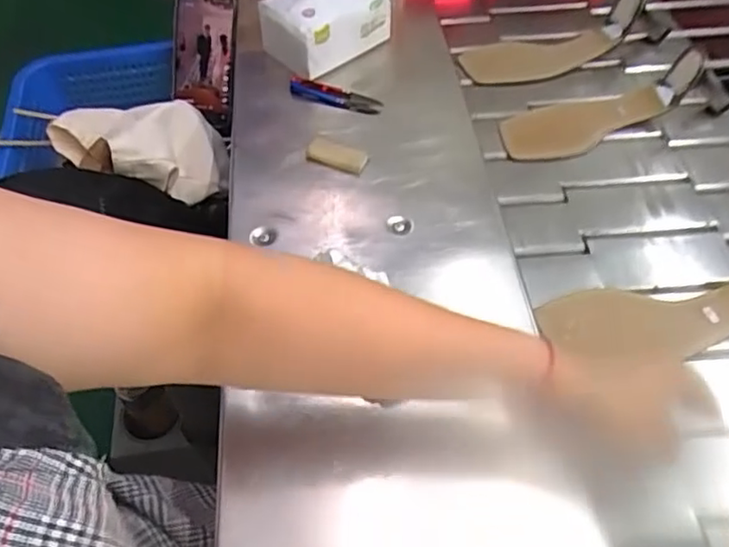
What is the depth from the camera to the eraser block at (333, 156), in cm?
62.4
